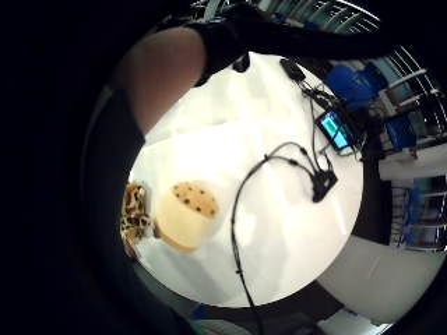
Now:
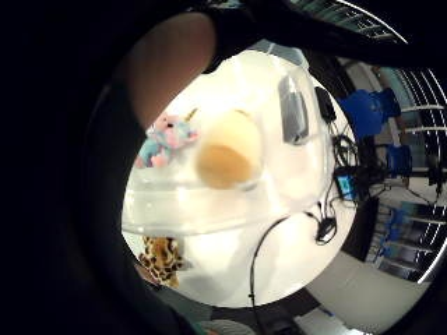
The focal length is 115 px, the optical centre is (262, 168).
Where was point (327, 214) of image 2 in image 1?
[320, 165]
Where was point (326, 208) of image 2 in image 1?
[316, 157]
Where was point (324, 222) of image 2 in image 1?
[319, 176]
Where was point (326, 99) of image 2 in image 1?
[291, 65]
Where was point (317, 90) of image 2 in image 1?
[283, 61]
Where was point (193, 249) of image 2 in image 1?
[160, 204]
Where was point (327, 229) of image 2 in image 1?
[325, 185]
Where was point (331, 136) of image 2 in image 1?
[303, 89]
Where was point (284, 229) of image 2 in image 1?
[261, 178]
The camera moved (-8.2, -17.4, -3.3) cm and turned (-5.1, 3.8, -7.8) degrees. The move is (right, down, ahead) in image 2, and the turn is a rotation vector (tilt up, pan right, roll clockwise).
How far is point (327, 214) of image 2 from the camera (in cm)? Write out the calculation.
Match in image 1: (320, 165)
Lens distortion: too large to triangulate
Depth ≈ 34.9 cm
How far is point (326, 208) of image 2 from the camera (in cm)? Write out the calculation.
Match in image 1: (316, 157)
Lens distortion: too large to triangulate
Depth ≈ 33.7 cm
